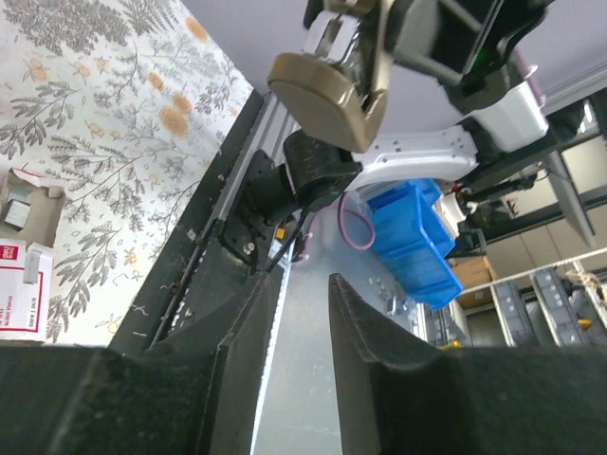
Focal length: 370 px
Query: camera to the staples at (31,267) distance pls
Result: 9.6 in from the camera.
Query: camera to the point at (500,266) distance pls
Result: 186.3 in from the camera.
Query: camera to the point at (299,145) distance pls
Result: 16.4 in from the camera.
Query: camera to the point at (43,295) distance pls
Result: 9.6 in from the camera.
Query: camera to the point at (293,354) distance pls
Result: 17.6 in from the camera.
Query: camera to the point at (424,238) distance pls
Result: 28.4 in from the camera.
